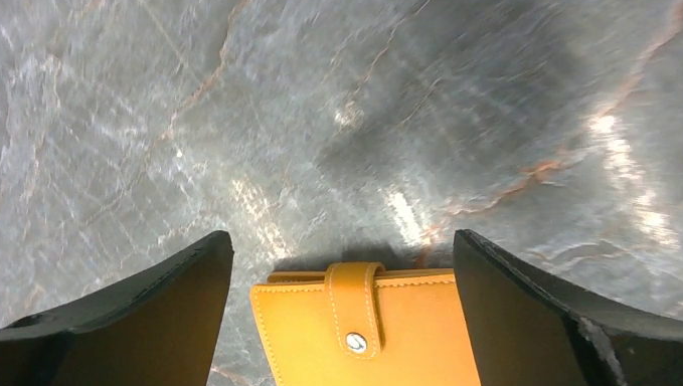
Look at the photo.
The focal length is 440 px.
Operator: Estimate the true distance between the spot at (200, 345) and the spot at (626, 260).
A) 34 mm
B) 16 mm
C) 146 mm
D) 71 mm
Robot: C
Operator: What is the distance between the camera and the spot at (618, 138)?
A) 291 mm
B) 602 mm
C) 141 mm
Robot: C
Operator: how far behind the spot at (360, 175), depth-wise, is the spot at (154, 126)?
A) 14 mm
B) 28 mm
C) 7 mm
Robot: B
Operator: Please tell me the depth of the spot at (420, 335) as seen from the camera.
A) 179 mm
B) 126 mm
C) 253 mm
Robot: A
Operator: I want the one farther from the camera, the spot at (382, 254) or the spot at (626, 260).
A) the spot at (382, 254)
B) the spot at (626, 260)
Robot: A
